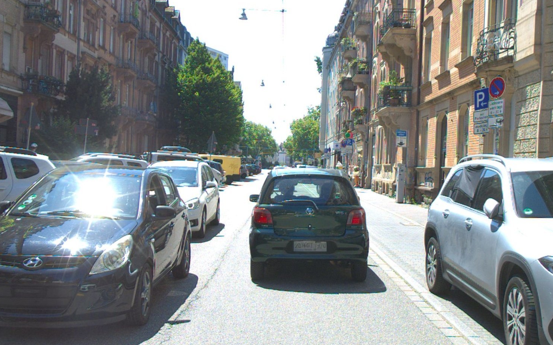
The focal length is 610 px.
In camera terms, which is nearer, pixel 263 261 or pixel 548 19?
pixel 263 261

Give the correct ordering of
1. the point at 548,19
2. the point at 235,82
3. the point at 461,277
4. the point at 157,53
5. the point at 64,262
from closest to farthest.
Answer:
the point at 64,262
the point at 461,277
the point at 548,19
the point at 157,53
the point at 235,82

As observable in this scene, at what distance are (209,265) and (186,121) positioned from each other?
5875cm

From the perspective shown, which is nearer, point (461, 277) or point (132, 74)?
point (461, 277)

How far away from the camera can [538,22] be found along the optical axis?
47.3 feet

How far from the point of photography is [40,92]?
34109mm

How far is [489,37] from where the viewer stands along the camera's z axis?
59.6ft

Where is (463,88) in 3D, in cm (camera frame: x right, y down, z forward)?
(628, -269, 2034)

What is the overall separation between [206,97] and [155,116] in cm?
551

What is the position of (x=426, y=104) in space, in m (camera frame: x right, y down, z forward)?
(6.38, -2.76, 25.79)

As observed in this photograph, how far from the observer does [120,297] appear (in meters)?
5.71

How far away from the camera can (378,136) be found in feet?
129

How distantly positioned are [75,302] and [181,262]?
286 cm

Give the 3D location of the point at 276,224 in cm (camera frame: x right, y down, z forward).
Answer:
(0, 63, 778)

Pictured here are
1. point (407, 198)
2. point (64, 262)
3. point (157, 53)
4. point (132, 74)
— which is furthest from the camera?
point (157, 53)

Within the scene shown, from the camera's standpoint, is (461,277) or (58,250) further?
(461,277)

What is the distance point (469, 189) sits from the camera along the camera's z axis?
23.2ft

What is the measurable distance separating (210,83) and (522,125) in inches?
1915

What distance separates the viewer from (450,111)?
73.2 ft

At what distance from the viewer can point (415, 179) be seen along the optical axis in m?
27.5

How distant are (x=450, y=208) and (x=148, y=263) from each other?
11.9 feet

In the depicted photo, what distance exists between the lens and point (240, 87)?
74.8 meters

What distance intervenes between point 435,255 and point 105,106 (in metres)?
28.8
